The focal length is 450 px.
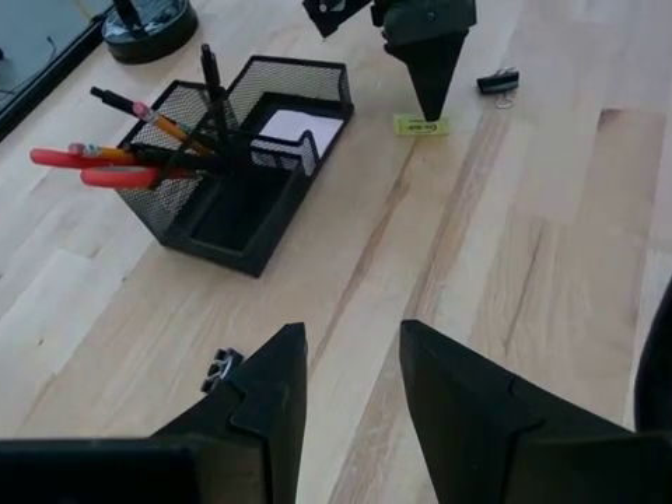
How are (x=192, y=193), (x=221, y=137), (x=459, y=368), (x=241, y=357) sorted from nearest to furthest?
(x=459, y=368)
(x=241, y=357)
(x=221, y=137)
(x=192, y=193)

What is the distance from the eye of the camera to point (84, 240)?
16.56 inches

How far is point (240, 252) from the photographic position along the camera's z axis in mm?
339

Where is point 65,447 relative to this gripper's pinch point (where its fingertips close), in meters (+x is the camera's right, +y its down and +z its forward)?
(-0.024, -0.005, -0.076)

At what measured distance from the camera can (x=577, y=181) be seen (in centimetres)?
36.6

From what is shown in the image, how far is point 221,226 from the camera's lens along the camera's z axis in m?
0.391

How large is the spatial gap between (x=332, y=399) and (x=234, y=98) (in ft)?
0.976

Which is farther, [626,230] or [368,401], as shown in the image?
[626,230]

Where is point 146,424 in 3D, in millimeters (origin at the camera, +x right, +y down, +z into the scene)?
(-135, 123, 312)

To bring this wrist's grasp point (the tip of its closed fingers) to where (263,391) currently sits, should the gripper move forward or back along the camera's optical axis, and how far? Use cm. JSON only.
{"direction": "back", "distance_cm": 4.0}

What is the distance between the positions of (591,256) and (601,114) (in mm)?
147

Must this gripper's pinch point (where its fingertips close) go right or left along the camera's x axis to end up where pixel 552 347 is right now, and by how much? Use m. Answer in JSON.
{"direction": "right", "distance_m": 0.135}

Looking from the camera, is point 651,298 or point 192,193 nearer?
point 651,298

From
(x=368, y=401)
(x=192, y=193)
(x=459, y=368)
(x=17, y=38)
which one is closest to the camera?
(x=459, y=368)

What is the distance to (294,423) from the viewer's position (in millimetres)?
82

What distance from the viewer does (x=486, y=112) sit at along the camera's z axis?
1.390 feet

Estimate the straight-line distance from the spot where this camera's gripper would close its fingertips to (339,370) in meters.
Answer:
0.213

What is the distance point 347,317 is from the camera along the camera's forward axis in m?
0.334

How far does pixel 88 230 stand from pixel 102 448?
0.453m

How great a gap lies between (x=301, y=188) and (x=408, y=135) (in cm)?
11.4

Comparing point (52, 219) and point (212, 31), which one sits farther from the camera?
point (212, 31)

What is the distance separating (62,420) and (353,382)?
0.723 feet

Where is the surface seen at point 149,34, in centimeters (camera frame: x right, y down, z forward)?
(-23.6, -27.5, 55.7)

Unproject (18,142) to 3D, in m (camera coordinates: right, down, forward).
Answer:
(-0.391, -0.136, 0.531)

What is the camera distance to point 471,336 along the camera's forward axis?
1.021 feet

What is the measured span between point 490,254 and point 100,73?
0.547 m

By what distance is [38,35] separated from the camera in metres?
2.546
